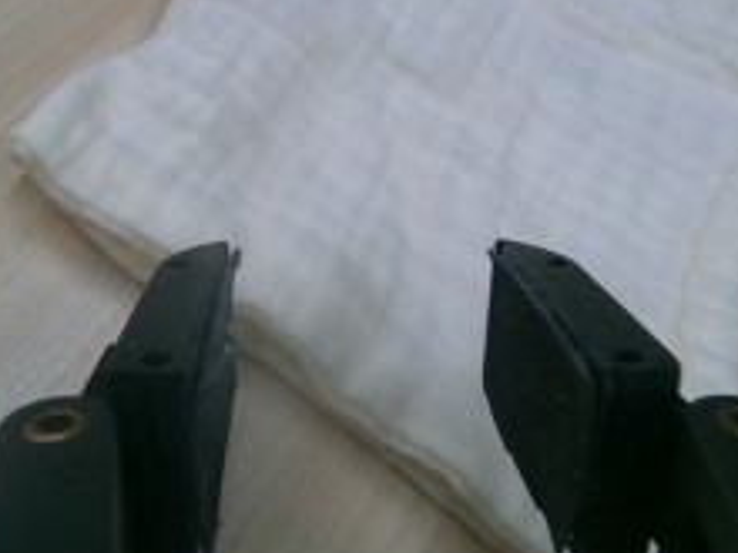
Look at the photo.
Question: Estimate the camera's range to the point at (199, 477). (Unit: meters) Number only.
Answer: 0.073

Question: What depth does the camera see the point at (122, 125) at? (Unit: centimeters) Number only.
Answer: 14.0

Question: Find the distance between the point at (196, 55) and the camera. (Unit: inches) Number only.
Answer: 6.0

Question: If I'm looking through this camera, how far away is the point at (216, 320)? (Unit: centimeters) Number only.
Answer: 8.5

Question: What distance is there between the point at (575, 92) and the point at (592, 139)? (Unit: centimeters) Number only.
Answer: 1.5

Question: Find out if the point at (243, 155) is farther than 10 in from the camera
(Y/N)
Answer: N

